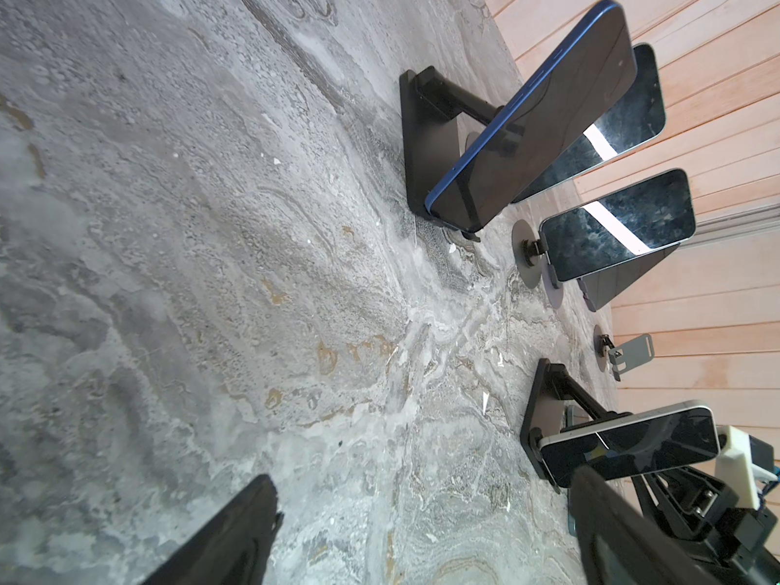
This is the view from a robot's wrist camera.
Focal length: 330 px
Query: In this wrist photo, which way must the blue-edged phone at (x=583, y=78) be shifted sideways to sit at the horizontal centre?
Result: left
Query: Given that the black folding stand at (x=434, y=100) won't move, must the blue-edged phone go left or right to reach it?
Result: left
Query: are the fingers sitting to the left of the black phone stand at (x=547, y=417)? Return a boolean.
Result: true
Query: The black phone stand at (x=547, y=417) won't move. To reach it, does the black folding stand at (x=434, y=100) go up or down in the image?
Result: down
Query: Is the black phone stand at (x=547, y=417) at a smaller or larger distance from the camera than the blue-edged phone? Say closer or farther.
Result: farther
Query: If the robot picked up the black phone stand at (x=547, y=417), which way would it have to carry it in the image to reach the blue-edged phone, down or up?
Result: up
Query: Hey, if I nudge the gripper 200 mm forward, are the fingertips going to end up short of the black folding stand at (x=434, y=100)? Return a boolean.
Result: true
